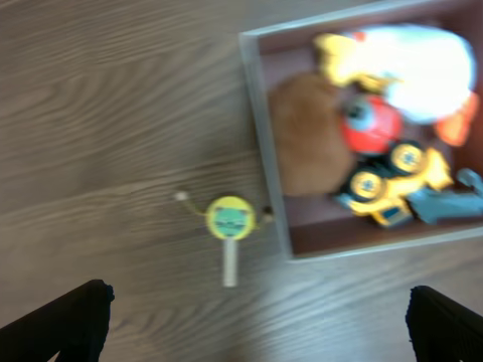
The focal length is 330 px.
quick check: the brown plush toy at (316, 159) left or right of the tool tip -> right
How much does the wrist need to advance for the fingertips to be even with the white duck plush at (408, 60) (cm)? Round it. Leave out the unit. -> 23
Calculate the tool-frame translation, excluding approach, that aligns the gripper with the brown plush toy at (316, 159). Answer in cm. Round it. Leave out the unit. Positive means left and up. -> -5, -3
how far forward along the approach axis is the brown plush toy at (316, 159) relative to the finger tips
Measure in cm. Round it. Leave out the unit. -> 18
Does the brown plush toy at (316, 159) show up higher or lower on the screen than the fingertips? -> higher
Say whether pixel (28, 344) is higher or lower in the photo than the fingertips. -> lower
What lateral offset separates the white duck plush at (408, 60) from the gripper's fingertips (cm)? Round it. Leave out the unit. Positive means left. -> -13
